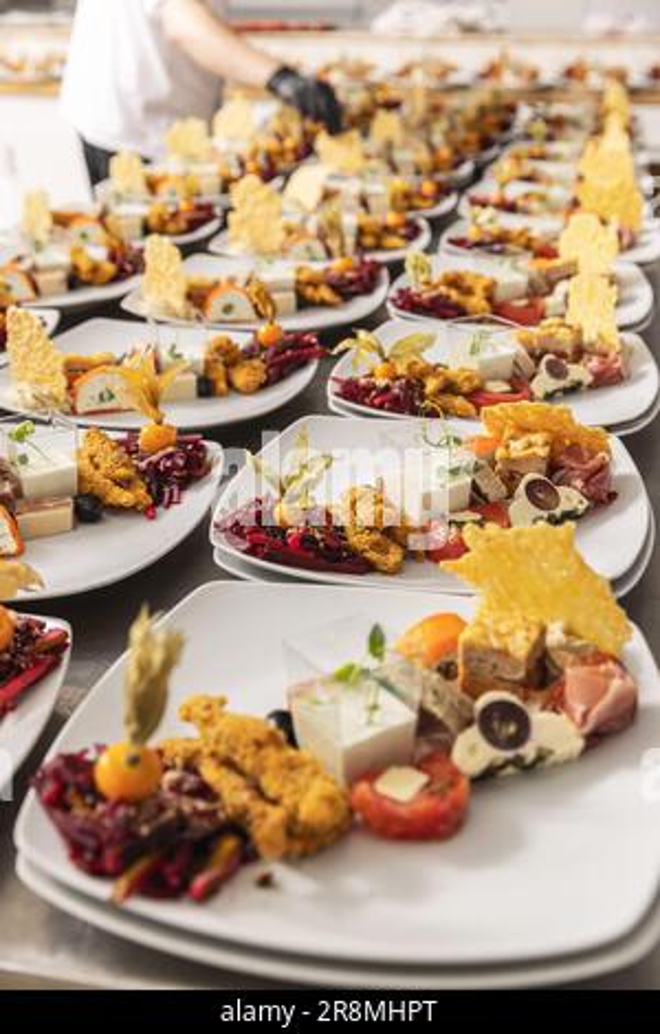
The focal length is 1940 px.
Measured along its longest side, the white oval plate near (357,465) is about 0.9 feet.
